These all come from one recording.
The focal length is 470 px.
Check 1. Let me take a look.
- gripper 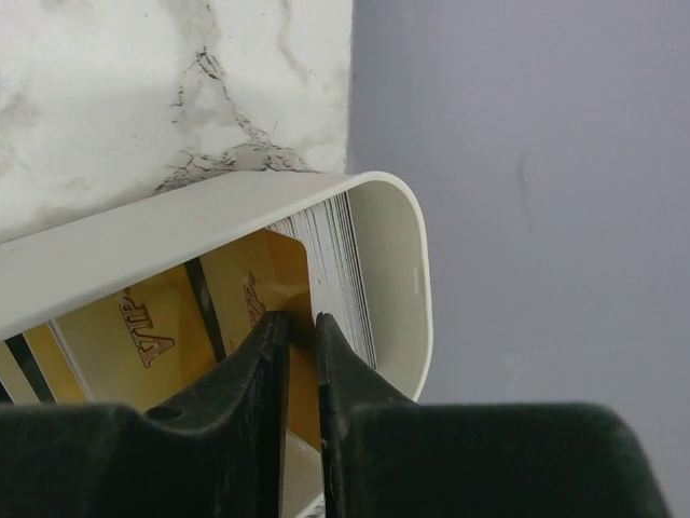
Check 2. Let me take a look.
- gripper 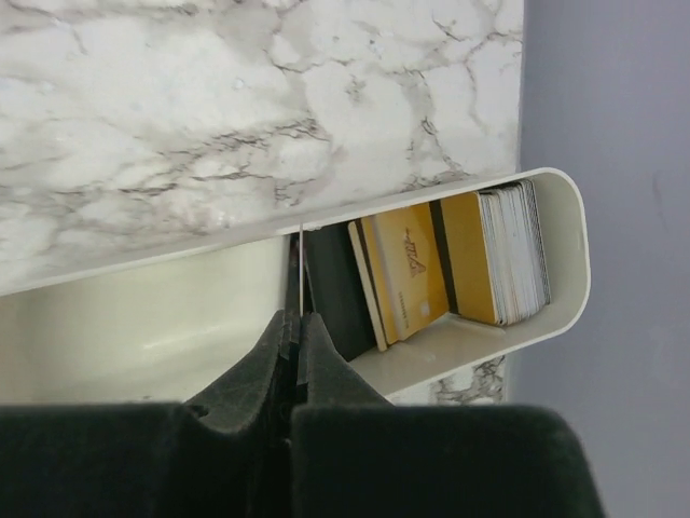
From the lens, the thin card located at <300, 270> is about 29 cm away.
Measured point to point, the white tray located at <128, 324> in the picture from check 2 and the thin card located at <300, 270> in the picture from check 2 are 10 cm apart.
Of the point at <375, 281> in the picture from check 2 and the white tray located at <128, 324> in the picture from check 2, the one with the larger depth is the point at <375, 281> in the picture from check 2.
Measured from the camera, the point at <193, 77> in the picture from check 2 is 26 cm away.
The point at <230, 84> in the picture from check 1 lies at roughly 19 cm from the camera.
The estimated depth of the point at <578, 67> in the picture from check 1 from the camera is 21 cm.
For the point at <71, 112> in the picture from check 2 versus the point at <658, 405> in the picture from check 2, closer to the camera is the point at <71, 112> in the picture from check 2.
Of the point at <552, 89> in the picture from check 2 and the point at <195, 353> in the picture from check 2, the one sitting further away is the point at <552, 89> in the picture from check 2.
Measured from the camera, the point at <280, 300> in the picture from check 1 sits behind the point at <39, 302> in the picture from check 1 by 5 cm.
